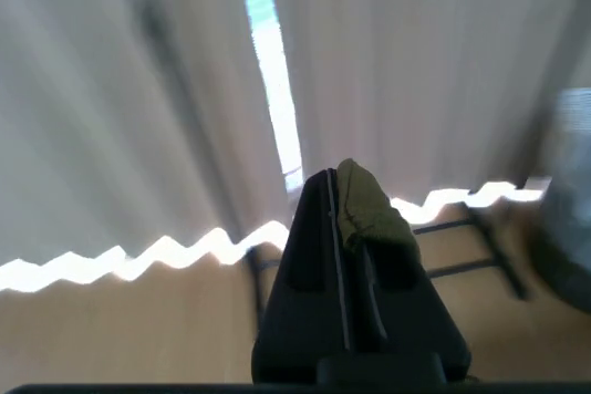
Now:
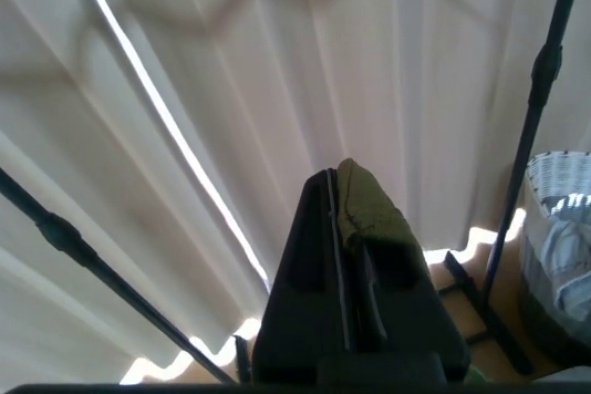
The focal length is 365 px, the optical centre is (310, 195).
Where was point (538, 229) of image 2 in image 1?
[568, 145]
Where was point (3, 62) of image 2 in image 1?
out of view
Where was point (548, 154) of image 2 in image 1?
[589, 87]
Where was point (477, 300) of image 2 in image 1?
[488, 233]
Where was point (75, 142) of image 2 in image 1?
out of view
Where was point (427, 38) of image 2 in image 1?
out of view
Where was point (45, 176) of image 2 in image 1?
out of view
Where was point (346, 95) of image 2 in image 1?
out of view
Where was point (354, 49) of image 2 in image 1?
out of view
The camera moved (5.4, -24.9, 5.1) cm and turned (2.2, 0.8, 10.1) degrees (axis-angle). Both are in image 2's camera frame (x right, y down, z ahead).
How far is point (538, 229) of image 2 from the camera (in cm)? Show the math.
In image 1: (568, 145)
Lens distortion: small
With the camera's turn undone = (568, 145) rotated by (-2.2, -0.8, -10.1) degrees = (547, 116)
Parallax in y = 116 - 229 = -113 px
Pixels from centre = 116 - 195 = -79 px
Depth = (focal length × move down - pixels from centre × move ahead) / parallax = (365 × (-24.9) - (-79) × 5.1) / (-113) = (-9088.5 - (-402.9)) / (-113) = -8685.6 / (-113) = 76.9 cm
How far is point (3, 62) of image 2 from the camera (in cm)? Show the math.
In image 1: out of view, so can't triangulate
Depth ≈ 48.4 cm
